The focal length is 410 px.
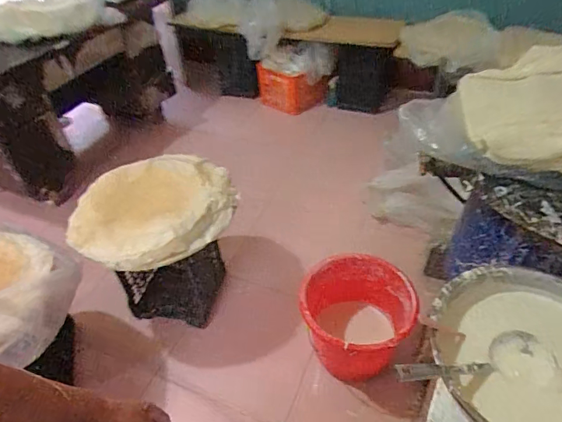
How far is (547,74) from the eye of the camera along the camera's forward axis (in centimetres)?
105.3

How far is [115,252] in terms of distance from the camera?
3.982 feet

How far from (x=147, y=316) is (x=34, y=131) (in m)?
1.103

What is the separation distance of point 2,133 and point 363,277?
5.710 ft

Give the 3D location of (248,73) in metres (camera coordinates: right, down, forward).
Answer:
(-0.225, -0.954, 2.828)

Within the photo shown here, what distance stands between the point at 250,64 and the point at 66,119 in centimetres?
123.1

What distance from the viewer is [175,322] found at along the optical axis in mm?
1636

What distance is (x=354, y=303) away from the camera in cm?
149.3

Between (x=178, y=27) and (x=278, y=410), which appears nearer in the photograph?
(x=278, y=410)

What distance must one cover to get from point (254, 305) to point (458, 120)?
1.288 m

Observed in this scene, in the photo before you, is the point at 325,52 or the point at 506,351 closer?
the point at 506,351

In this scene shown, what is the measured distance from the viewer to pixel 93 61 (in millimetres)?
2255

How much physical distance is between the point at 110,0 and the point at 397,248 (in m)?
1.724

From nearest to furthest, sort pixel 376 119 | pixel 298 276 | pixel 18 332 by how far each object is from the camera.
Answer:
1. pixel 18 332
2. pixel 298 276
3. pixel 376 119

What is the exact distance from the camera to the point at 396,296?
4.591 feet

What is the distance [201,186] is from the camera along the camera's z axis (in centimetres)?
144.7

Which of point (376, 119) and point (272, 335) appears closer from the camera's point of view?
point (272, 335)

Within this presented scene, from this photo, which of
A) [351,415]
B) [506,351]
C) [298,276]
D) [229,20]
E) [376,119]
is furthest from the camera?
[376,119]

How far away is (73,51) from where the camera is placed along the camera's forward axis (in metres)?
2.049

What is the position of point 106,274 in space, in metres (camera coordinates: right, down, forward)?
(-0.695, 0.254, 1.619)

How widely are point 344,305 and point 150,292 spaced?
77.7cm

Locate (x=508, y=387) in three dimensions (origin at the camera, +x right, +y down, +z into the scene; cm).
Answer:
(43.1, 33.4, 77.0)

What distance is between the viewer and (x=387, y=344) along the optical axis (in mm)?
1201
